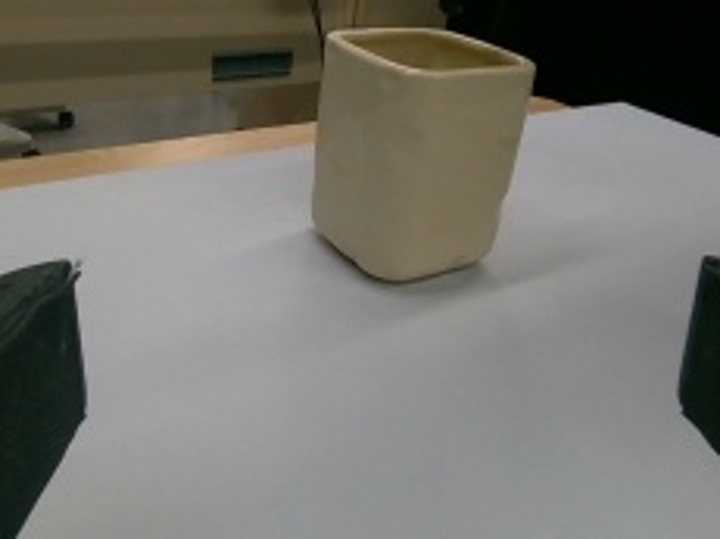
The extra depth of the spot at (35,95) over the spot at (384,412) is 107.8 centimetres.
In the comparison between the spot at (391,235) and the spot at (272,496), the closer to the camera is the spot at (272,496).
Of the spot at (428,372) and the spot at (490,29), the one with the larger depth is the spot at (490,29).
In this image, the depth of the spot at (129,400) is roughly 24.6 centimetres.
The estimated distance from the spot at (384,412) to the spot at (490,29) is 131.2 centimetres.
